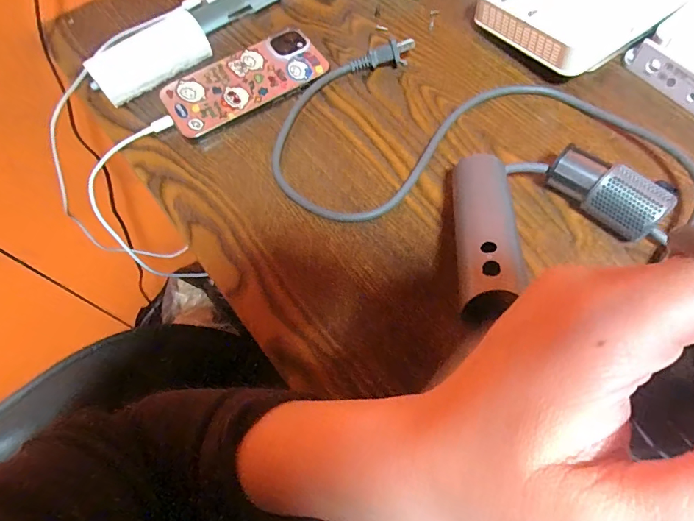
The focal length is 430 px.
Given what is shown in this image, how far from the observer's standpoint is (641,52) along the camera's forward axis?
1.170 feet

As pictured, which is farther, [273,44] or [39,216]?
[39,216]

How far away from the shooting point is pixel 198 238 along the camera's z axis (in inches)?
12.65

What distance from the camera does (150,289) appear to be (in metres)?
0.813

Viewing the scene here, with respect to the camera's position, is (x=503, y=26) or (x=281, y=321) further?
(x=503, y=26)

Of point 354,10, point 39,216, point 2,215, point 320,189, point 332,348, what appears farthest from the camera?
point 39,216

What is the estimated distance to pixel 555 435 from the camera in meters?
0.094

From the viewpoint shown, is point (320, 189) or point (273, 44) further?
point (273, 44)

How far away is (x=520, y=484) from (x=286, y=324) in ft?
0.693

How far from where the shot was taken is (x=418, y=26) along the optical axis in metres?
0.407

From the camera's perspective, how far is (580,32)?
364 millimetres

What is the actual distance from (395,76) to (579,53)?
152 millimetres

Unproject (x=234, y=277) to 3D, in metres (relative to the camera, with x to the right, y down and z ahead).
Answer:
(-0.081, 0.012, 0.308)

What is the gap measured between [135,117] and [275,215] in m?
0.175

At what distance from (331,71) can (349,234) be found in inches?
6.31

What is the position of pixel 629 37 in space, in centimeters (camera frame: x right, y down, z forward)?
(23.3, -18.4, 35.3)

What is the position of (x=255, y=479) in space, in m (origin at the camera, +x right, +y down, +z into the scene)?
(-0.036, 0.086, 0.168)

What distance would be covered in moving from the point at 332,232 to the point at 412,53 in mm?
196

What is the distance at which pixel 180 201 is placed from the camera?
333mm

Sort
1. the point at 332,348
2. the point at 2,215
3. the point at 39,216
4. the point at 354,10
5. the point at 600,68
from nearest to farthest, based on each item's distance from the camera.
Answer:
the point at 332,348, the point at 600,68, the point at 354,10, the point at 2,215, the point at 39,216

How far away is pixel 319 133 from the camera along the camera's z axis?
1.179ft

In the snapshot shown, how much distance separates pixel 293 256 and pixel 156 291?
0.610m

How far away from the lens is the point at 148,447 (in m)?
0.226
